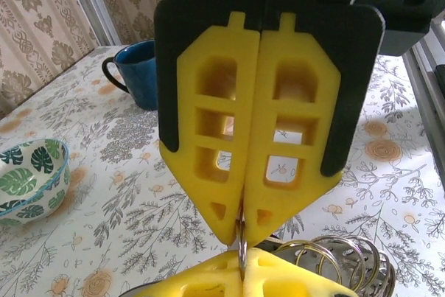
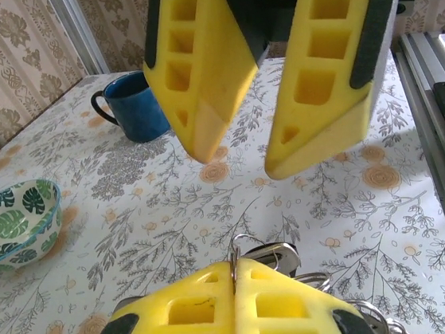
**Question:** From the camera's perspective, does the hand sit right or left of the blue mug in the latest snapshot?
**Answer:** right

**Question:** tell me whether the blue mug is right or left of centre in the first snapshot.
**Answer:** left

